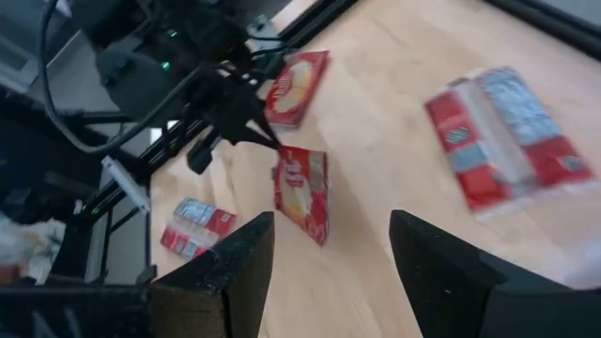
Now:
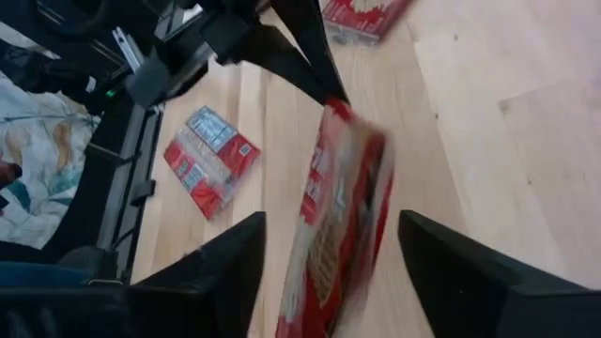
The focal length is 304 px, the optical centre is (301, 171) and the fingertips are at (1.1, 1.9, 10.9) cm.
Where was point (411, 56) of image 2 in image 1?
[317, 134]
